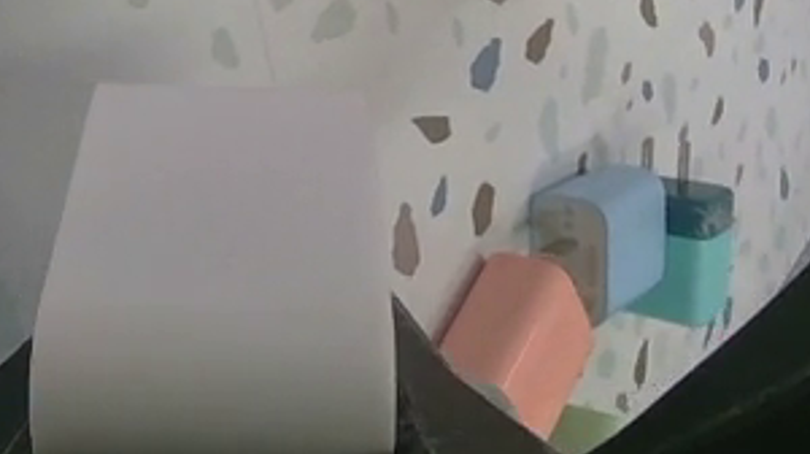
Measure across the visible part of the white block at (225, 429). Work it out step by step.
Actual size ≈ 3.0 cm
Opposite edges: (31, 429), (392, 429)
Apparent size = 392 - 31 = 361 px
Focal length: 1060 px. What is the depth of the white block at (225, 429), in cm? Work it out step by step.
Depth = focal length * actual size / apparent size = 1060 * 3.0 / 361 = 8.8 cm
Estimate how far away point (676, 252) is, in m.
0.347
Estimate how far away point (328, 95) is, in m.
0.116
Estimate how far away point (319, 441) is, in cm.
8.8
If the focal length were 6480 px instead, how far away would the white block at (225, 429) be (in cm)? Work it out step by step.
Depth = focal length * actual size / apparent size = 6480 * 3.0 / 361 = 53.9 cm
